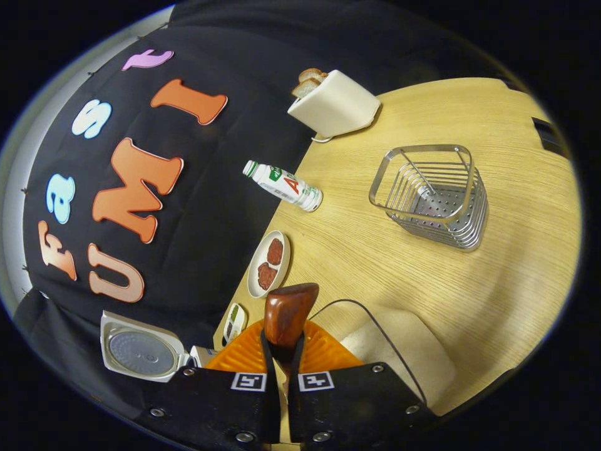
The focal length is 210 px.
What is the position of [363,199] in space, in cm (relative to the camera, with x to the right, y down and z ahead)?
(11.2, -5.2, 34.2)

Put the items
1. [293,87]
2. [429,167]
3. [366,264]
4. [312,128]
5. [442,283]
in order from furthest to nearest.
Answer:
[293,87] > [312,128] > [366,264] > [429,167] > [442,283]

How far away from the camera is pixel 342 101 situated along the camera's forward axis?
33.4 cm

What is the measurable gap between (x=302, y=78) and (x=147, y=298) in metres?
1.078

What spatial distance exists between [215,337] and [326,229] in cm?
80.6

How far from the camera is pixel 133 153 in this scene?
485 mm

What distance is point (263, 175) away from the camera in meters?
0.390

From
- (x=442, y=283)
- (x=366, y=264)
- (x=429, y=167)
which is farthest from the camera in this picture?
(x=366, y=264)

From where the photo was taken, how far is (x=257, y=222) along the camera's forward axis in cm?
76.6

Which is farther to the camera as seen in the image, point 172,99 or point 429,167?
point 172,99

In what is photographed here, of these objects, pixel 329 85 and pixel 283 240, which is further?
pixel 283 240

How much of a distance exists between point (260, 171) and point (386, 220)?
0.262 meters

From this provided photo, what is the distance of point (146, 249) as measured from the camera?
61.1cm

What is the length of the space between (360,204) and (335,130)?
25.9cm

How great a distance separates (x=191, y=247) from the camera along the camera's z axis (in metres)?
0.690

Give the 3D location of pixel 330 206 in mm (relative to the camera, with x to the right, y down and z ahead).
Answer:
(66, -46, 425)

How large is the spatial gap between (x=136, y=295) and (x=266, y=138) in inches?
38.34

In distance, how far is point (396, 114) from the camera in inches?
12.70

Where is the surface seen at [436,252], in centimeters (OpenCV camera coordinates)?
(15.8, 3.3, 19.1)

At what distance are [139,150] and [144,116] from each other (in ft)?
0.521

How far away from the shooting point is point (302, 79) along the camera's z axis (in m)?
0.316

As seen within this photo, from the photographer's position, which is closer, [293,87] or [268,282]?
[268,282]

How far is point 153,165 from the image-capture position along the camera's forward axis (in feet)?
1.759
